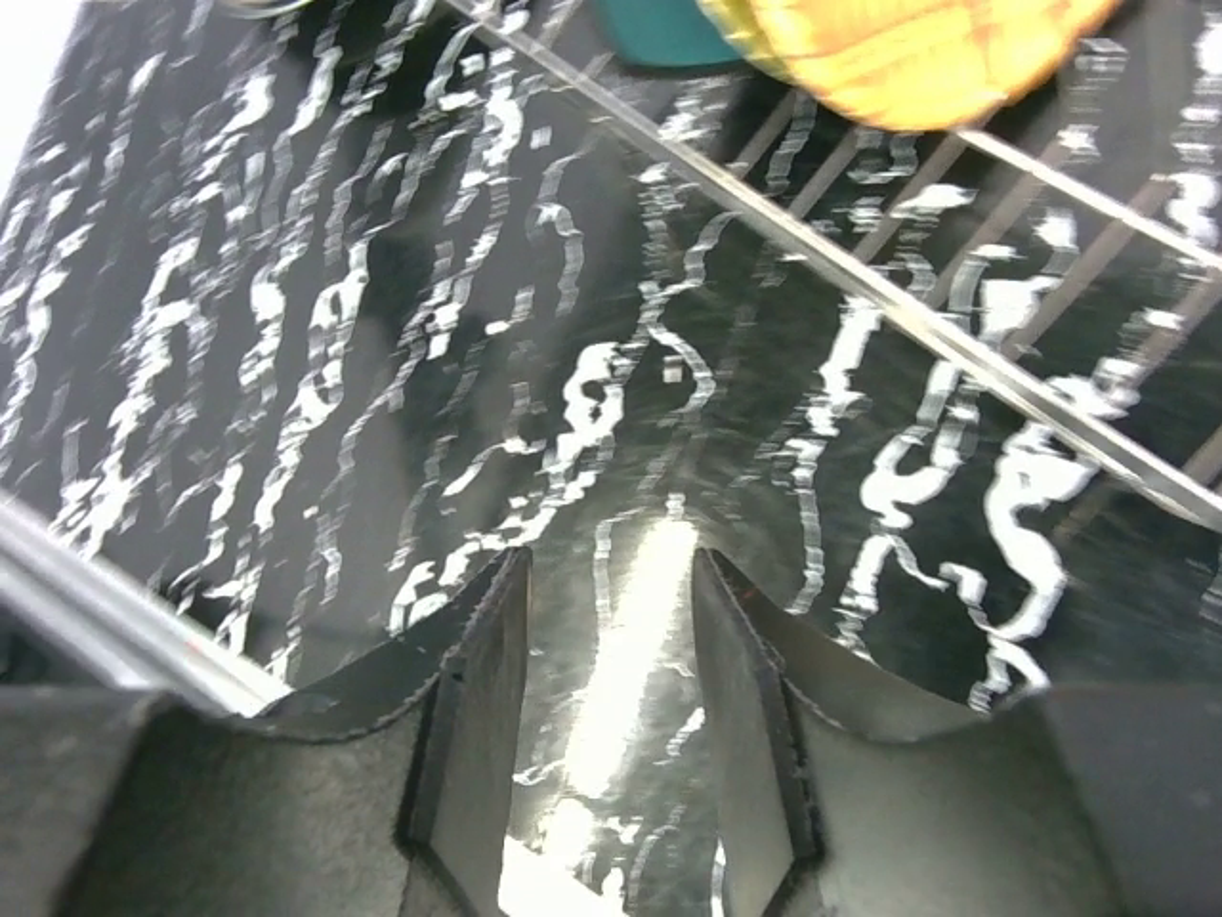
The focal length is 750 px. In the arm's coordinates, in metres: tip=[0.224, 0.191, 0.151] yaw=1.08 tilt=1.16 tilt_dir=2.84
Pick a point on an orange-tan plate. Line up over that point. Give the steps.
Orange-tan plate: at (898, 65)
Going straight down, the gripper lands at: (773, 606)
Error right in the picture ≈ 0.066 m
Error up in the picture ≈ 0.155 m
Picture right, in the arm's axes = (cos(yaw), sin(yaw)) = (cos(1.08), sin(1.08)) = (0.471, 0.882)
Picture up, in the arm's axes = (-sin(yaw), cos(yaw)) = (-0.882, 0.471)
Move = error right · picture right + error up · picture up = 0.066 · (0.471, 0.882) + 0.155 · (-0.882, 0.471) = (-0.106, 0.131) m
New position = tip + move = (0.224, 0.191) + (-0.106, 0.131) = (0.118, 0.322) m
Length of the move = √((-0.106)² + 0.131²) = 0.169 m
Lined up already (within 0.02 m)? 0.169 ≥ 0.02, so no
